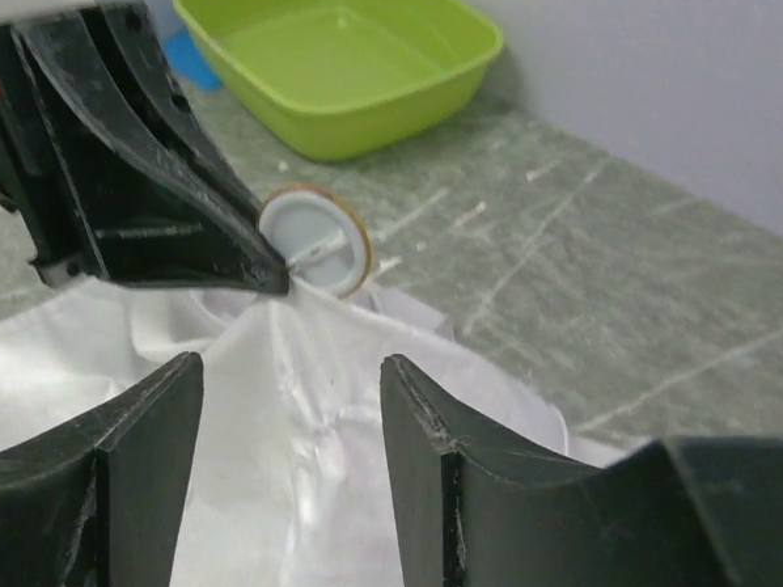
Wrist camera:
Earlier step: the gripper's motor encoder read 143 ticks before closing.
How far is the spot at (318, 240) laterally from where the fingertips are (cm)? Number only. Positive means right.
0.7
Tell me the distance between the camera and the spot at (318, 240). [cm] Number only.
19.1
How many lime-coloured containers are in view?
There is one lime-coloured container.
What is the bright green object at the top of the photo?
It is an open plastic tub or basin.
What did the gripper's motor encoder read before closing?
It read 143 ticks.
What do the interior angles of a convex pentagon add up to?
They add up to 540 degrees.
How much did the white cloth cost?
Can't tell from the photo.
